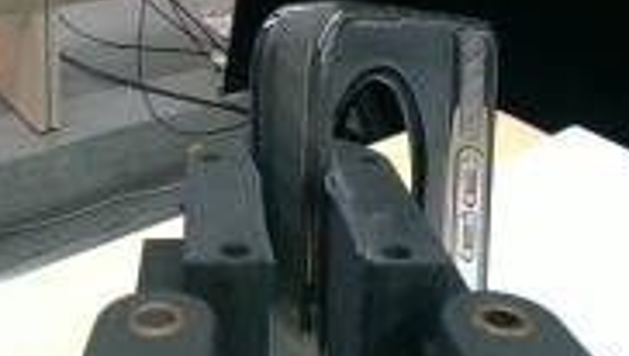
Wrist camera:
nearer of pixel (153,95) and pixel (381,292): pixel (381,292)
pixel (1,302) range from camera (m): 0.45
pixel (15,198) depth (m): 1.57
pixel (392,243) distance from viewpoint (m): 0.08
